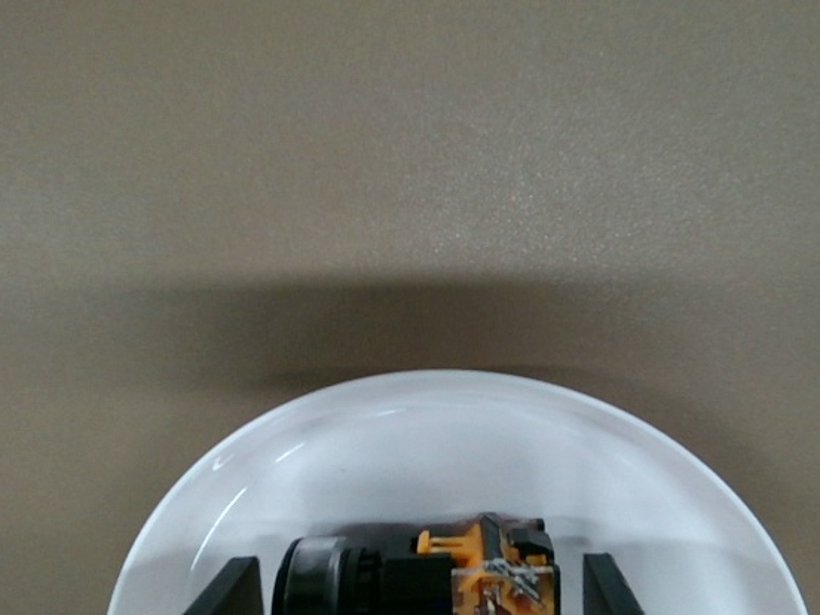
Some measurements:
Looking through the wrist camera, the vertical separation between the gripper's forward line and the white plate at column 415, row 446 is 3.9 cm up.
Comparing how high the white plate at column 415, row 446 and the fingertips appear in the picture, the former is higher.
